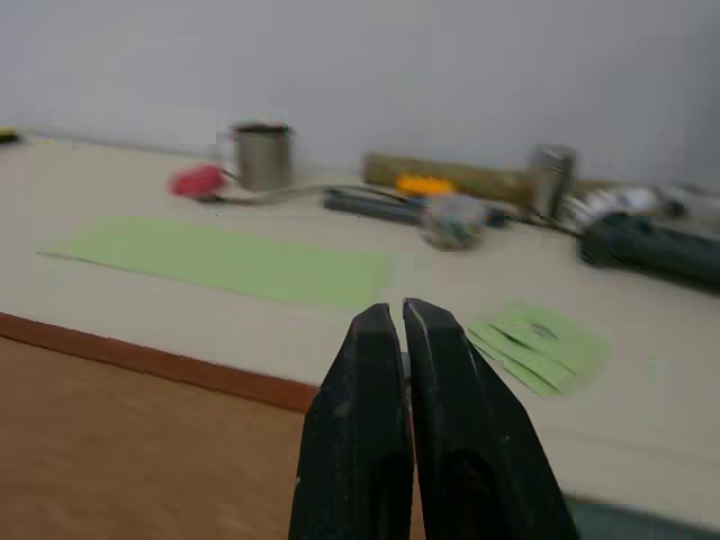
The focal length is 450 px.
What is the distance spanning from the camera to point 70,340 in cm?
26.6

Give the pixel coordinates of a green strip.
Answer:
(226, 259)

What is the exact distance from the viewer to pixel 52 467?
7.66 inches

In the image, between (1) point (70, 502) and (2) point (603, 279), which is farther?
(2) point (603, 279)

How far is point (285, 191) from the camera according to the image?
544 mm

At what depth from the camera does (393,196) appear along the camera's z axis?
0.523 m

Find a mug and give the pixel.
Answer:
[261, 155]

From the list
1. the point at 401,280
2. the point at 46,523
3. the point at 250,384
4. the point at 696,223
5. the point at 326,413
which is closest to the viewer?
the point at 326,413

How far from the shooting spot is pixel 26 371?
0.800 ft

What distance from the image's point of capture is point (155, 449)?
8.10 inches

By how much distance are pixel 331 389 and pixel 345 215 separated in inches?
16.95

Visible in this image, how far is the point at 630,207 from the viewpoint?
1.616 feet

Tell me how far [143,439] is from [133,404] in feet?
0.084

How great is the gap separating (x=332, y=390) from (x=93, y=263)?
0.365 metres

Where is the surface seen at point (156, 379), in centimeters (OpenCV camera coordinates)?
(-10.9, 6.0, 24.4)

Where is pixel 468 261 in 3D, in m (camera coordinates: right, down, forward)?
(0.109, -0.009, 0.414)

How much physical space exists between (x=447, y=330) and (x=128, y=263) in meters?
0.355

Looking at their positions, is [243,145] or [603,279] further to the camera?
[243,145]

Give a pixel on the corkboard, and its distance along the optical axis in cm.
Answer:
(136,451), 20.5 cm

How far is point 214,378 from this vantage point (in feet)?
0.807
